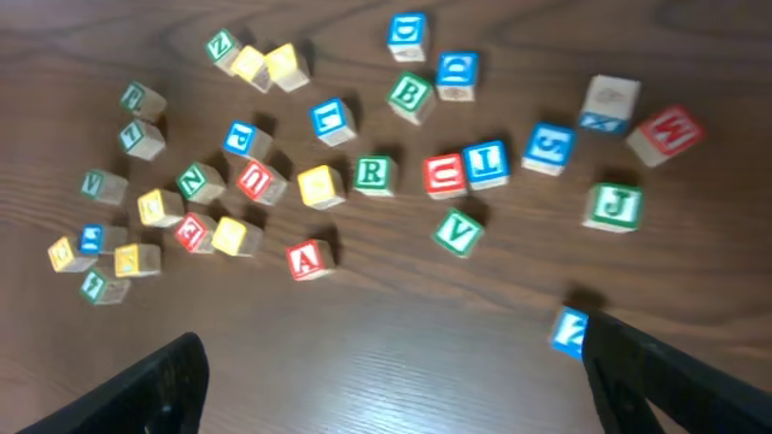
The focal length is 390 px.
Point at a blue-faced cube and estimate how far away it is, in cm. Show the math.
Location: (456, 74)
Opposite edges: (456, 52), (456, 100)
Size in pixels = 100 - 52 = 48 px
Actual size: about 4.0 cm
Distance from the camera = focal length * actual size / size in pixels = 390 * 4.0 / 48 = 32.5 cm
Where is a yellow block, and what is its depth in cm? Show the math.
Location: (232, 230)
Opposite edges: (223, 250), (236, 219)
Size in pixels = sqrt((236 - 223)^2 + (250 - 219)^2) = 34 px
Actual size: about 3.2 cm
Distance from the camera = focal length * actual size / size in pixels = 390 * 3.2 / 34 = 36.7 cm
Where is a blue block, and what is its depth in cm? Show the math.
Location: (569, 332)
Opposite edges: (565, 352), (577, 312)
Size in pixels = sqrt((577 - 565)^2 + (352 - 312)^2) = 42 px
Actual size: about 3.0 cm
Distance from the camera = focal length * actual size / size in pixels = 390 * 3.0 / 42 = 27.9 cm
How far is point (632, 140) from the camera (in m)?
0.302
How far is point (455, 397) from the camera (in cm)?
32.2
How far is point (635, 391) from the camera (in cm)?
7.9
